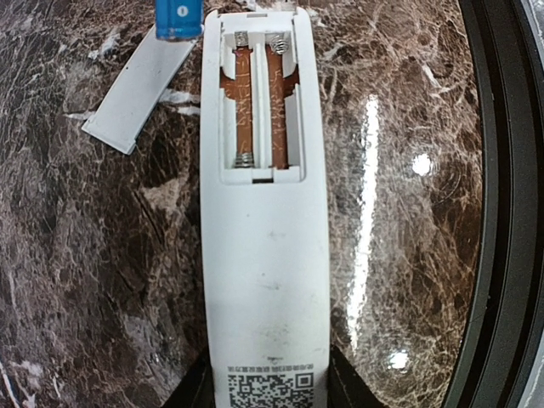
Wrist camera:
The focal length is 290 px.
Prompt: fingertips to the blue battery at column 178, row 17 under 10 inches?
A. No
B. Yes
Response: B.

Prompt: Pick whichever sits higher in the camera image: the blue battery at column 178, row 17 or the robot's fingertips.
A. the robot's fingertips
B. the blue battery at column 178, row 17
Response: B.

